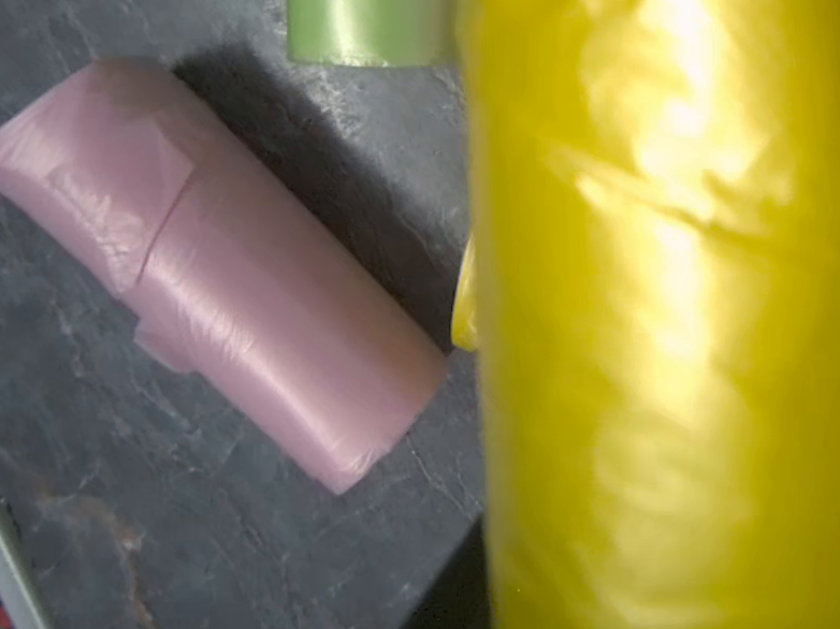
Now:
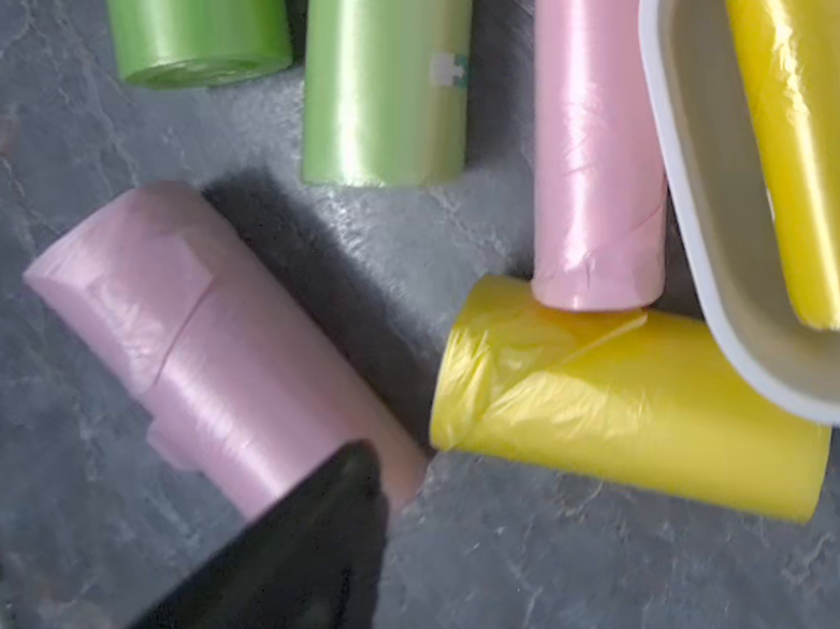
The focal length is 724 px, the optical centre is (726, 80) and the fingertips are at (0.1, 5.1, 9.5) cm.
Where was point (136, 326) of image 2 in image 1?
[110, 221]
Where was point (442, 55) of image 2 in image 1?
out of view
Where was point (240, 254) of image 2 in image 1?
[223, 141]
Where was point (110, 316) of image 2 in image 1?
[78, 208]
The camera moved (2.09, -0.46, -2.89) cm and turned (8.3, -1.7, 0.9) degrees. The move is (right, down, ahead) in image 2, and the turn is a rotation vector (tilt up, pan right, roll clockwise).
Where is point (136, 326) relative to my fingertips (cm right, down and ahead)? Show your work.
Match in image 1: (110, 221)
Lens distortion: small, but non-square pixels can throw off triangulation
Estimated depth ≈ 21.7 cm
Right of the camera ≈ -17.8 cm
Down from the camera ≈ 6.9 cm
Offset = (right, down, depth) - fingertips = (-17.8, 6.9, 21.7) - (0.1, 5.1, 9.5) = (-17.9, 1.8, 12.2) cm
Is that point where the fingertips would close? no
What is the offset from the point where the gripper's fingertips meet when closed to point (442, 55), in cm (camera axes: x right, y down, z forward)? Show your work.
Match in image 1: out of view, so can't triangulate
Estimated depth ≈ 24.1 cm
Right of the camera = (x - centre x) * depth / focal length = (442 - 726) * 24.1 / 724 = -9.5 cm
Down from the camera = (y - centre y) * depth / focal length = (55 - 80) * 24.1 / 724 = -0.8 cm
Offset = (right, down, depth) - fingertips = (-9.5, -0.8, 24.1) - (0.1, 5.1, 9.5) = (-9.6, -5.9, 14.6) cm
Is that point where the fingertips would close? no
